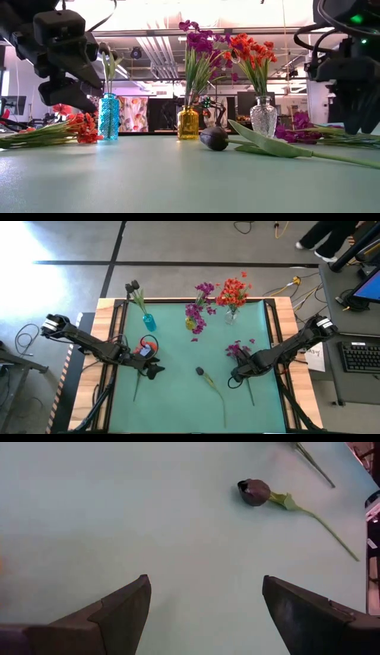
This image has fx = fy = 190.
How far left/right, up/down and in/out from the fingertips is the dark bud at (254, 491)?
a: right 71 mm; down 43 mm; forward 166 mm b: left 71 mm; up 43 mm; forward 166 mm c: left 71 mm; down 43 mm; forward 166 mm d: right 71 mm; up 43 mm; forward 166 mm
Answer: d: right 71 mm; up 43 mm; forward 166 mm
